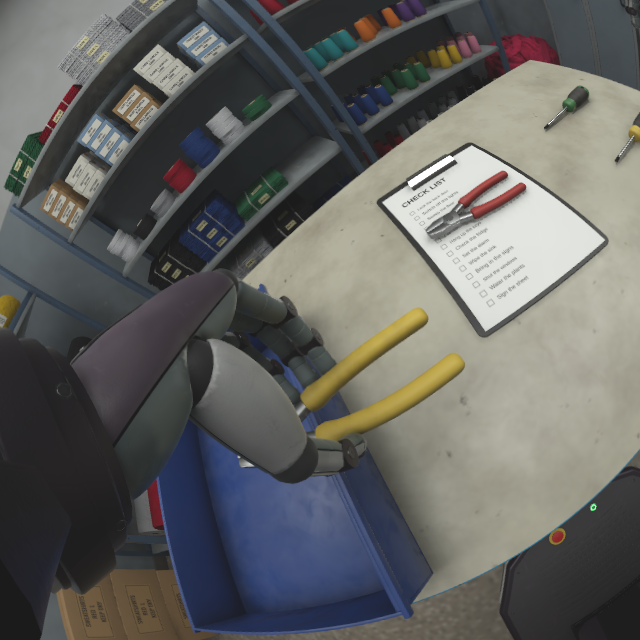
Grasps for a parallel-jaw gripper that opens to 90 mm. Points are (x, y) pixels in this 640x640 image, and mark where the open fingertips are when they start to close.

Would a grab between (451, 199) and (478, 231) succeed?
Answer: Yes

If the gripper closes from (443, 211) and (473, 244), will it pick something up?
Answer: No

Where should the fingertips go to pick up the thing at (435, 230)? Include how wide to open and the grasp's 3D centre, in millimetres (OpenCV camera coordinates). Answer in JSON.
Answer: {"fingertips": [[464, 192], [498, 217]], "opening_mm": 76, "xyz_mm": [231, -167, 345]}

